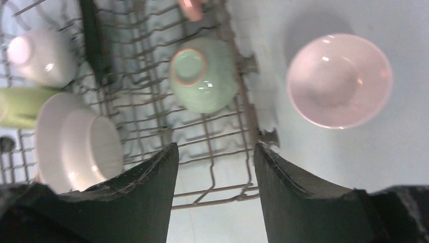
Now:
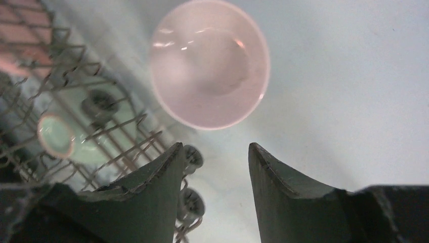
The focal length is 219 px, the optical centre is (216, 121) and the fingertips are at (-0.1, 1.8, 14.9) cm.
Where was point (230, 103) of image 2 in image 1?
[326, 115]
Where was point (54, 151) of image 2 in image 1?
[175, 76]
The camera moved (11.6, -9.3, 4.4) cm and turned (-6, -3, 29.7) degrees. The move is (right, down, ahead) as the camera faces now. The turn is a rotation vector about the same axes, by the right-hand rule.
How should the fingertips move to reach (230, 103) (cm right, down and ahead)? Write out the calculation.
Match in image 1: (326, 115)
Lens distortion: small
Corrected for the turn = (326, 115) rotated by (6, 3, -29.7) degrees = (318, 33)
Disparity in x = 318 − 230 = 88 px
Pixels from centre = 318 − 216 = 102 px
Depth = (focal length × move right − pixels from centre × move ahead) / disparity = (219 × 11.6 − 102 × 4.4) / 88 = (2540.4 − 448.8) / 88 = 2091.6 / 88 = 23.8 cm
Right of the camera = (x − centre x) × depth / focal length = (230 − 216) × 23.8 / 219 = 1.5 cm
Down from the camera = (y − centre y) × depth / focal length = (103 − 121) × 23.8 / 219 = -2.0 cm
Offset = (right, down, depth) − fingertips = (1.5, -2.0, 23.8) − (-0.1, 1.8, 14.9) = (1.6, -3.8, 8.9) cm
Between the fingers? no
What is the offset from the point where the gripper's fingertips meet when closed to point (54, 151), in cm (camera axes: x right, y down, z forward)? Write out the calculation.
Match in image 1: (175, 76)
Lens distortion: small
Corrected for the turn = (175, 76) rotated by (6, 3, -29.7) degrees = (163, 77)
Disparity in x = 163 − 54 = 109 px
Pixels from centre = 163 − 216 = -53 px
Depth = (focal length × move right − pixels from centre × move ahead) / disparity = (219 × 11.6 − (-53) × 4.4) / 109 = (2540.4 − (-233.2)) / 109 = 2773.6 / 109 = 25.4 cm
Right of the camera ≈ -19.1 cm
Down from the camera ≈ 3.4 cm
Offset = (right, down, depth) − fingertips = (-19.1, 3.4, 25.4) − (-0.1, 1.8, 14.9) = (-19.0, 1.6, 10.5) cm
Between the fingers? no
